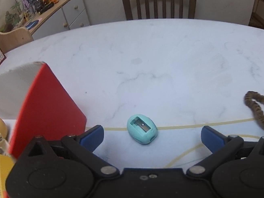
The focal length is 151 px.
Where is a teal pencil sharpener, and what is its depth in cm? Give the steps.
Location: (141, 129)
Opposite edges: (130, 116), (152, 140)
Size in pixels = sqrt((152 - 130)**2 + (140 - 116)**2) = 33 px
Real size ~ 3.9 cm
Distance from the camera = focal length * real size / size in pixels = 151 * 3.9 / 33 = 17.8 cm
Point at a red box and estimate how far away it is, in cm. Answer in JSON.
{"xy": [45, 107], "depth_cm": 11.2}
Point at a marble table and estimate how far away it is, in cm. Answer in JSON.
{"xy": [166, 59], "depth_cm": 26.8}
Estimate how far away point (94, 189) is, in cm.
4.6
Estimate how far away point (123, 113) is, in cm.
20.5
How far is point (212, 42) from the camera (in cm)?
29.8
